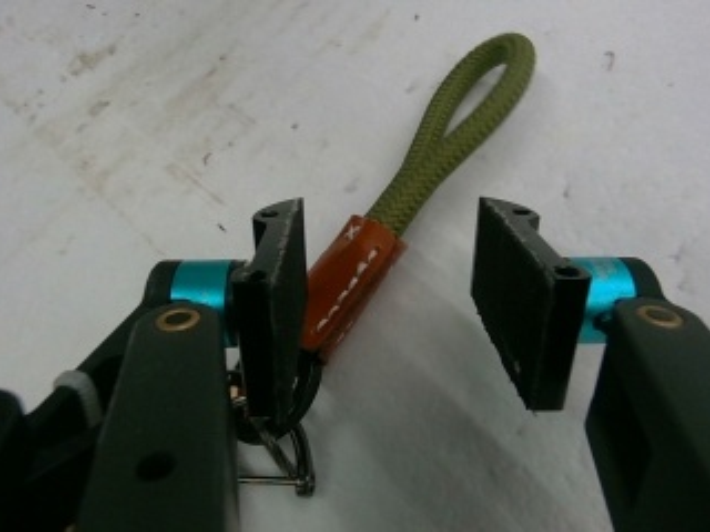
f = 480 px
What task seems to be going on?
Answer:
The gripper seems to be lining up to grasp a corded strap lying on a white surface.
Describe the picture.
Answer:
Two black gripper jaws with bright blue bands are open around a green rope loop with a stitched brown leather sleeve and metal hardware, on a scuffed white surface.
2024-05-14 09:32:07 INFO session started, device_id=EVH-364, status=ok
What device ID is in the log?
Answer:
The device ID is EVH-364.
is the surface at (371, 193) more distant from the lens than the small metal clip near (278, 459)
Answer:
Yes.
